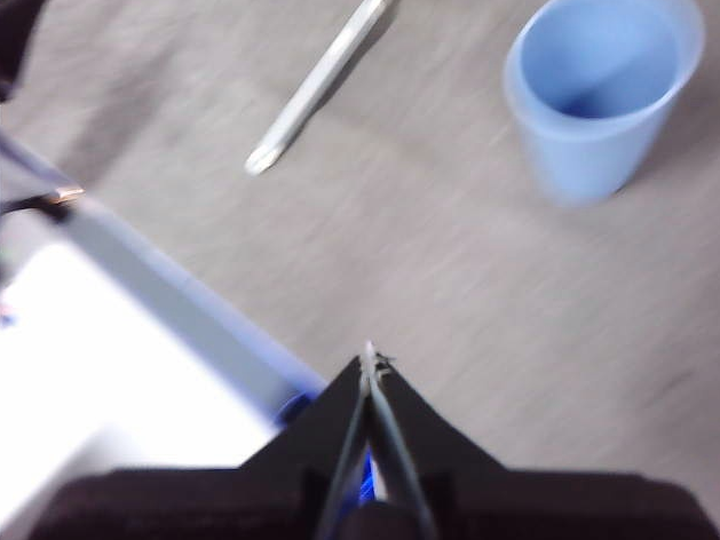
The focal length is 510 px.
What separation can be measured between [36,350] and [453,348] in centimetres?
35.7

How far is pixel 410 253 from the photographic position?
369mm

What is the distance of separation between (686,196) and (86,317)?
46.0 cm

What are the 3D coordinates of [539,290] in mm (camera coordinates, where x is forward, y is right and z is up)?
(331, 116, -13)

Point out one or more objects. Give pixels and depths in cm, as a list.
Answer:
- cup [596,93]: 32.5 cm
- brush handle [318,81]: 44.1 cm

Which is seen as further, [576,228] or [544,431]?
[576,228]

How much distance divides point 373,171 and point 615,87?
17.3 cm

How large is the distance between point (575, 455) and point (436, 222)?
17.3 cm

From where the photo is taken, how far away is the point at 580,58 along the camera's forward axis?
302 millimetres

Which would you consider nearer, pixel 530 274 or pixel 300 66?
pixel 530 274

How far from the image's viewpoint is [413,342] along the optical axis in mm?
347

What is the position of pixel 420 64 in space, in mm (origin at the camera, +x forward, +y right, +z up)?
(416, 49, 166)

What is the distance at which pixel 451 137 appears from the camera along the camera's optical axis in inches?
15.23

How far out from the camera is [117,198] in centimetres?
48.3

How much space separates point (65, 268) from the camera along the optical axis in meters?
0.47

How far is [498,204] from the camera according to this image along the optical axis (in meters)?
0.36

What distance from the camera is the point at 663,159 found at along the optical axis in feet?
1.08
